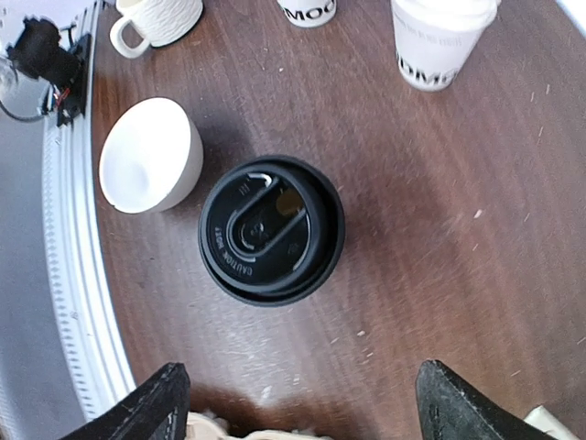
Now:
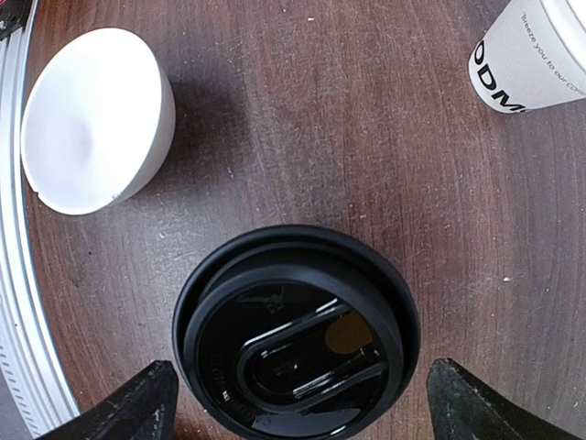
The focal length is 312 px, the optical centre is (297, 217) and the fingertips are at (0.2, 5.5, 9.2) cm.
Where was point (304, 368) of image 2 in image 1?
[267, 228]
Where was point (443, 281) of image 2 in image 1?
[418, 225]
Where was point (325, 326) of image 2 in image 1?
[274, 199]
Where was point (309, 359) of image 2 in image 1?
[269, 222]
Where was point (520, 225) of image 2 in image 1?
[477, 165]
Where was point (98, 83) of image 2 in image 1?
[149, 137]
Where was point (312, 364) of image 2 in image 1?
[271, 224]
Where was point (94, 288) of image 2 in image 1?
[156, 285]
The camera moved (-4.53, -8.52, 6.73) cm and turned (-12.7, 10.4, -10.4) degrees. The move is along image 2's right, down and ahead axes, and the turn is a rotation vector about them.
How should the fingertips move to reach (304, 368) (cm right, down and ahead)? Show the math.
Same point in image 1: (267, 228)
Lens distortion: noticeable, but triangulation still works here
With the camera's turn undone = (267, 228) rotated by (12.7, -10.4, 10.4) degrees = (212, 146)
Shift in y = 146 − 368 = -222 px
Pixels from centre = 146 − 217 = -71 px
Depth = (focal length × move down − pixels from centre × move ahead) / shift = (312 × (-8.52) − (-71) × 6.73) / (-222) = (-2658.24 − (-477.83)) / (-222) = -2180.41 / (-222) = 9.8 cm
Right of the camera ≈ 0.2 cm
Down from the camera ≈ 5.1 cm
Offset = (right, down, depth) − fingertips = (0.2, 5.1, 9.8) − (0.2, 5.5, 9.2) = (0.0, -0.4, 0.6) cm
Would closing now pinch that exact spot? maybe
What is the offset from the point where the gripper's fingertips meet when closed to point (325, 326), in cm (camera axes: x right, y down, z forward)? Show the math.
Same point in image 1: (274, 199)
Lens distortion: small
With the camera's turn undone = (274, 199) rotated by (12.7, -10.4, 10.4) degrees = (224, 116)
Shift in y = 116 − 326 = -210 px
Pixels from centre = 116 − 217 = -101 px
Depth = (focal length × move down − pixels from centre × move ahead) / shift = (312 × (-8.52) − (-101) × 6.73) / (-210) = (-2658.24 − (-679.73)) / (-210) = -1978.51 / (-210) = 9.4 cm
Right of the camera = (x − centre x) × depth / focal length = (325 − 297) × 9.4 / 312 = 0.8 cm
Down from the camera = (y − centre y) × depth / focal length = (326 − 217) × 9.4 / 312 = 3.3 cm
Offset = (right, down, depth) − fingertips = (0.8, 3.3, 9.4) − (0.2, 5.5, 9.2) = (0.6, -2.2, 0.2) cm
Would closing now pinch that exact spot? maybe
